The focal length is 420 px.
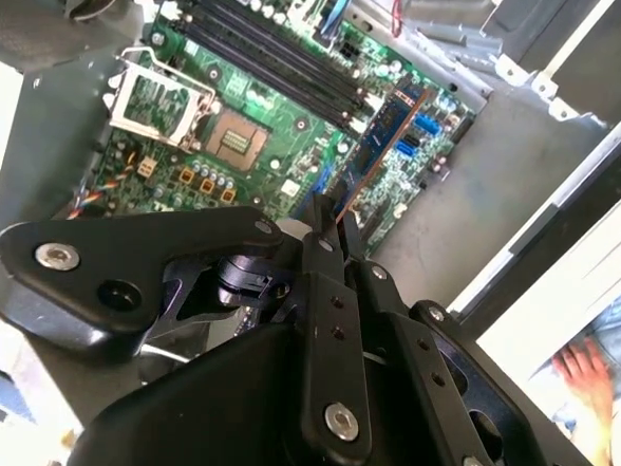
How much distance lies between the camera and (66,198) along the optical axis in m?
0.321

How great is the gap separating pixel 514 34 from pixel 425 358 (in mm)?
326

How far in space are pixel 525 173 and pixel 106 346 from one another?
27.0 centimetres

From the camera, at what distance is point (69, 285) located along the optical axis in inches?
2.60

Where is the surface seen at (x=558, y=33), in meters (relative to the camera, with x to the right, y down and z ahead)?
(0.181, -0.146, 0.303)

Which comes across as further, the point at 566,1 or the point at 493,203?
the point at 566,1

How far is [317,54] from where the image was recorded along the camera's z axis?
30.4 cm

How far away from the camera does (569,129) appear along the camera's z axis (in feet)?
0.820

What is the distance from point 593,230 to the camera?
0.692ft

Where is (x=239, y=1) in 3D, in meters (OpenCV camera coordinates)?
(-0.049, -0.158, 0.284)

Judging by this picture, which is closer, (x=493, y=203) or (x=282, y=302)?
(x=282, y=302)

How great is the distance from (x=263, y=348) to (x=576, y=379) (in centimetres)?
105.9

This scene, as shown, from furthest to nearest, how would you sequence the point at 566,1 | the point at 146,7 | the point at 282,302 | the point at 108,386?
1. the point at 566,1
2. the point at 146,7
3. the point at 282,302
4. the point at 108,386

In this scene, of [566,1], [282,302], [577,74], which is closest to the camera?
[282,302]

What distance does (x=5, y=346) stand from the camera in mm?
68

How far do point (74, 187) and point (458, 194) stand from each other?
30.3cm

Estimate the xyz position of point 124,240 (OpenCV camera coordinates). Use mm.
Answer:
(-36, 1, 81)

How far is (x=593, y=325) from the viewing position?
977 mm

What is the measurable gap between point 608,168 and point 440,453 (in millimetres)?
195

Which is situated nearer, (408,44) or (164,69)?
(164,69)

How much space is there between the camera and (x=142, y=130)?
0.310 metres

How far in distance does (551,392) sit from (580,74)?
95.3 centimetres

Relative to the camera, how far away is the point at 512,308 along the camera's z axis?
23.5cm
